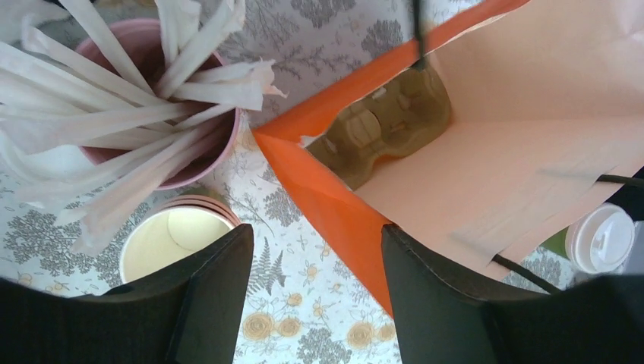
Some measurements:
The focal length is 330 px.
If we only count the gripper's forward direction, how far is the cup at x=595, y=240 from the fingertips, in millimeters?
Approx. 116 mm.

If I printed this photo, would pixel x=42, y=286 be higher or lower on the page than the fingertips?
Lower.

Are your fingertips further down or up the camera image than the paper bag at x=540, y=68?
Down.

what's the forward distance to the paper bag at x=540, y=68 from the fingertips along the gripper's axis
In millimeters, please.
Approx. 173 mm.

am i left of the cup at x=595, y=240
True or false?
True.

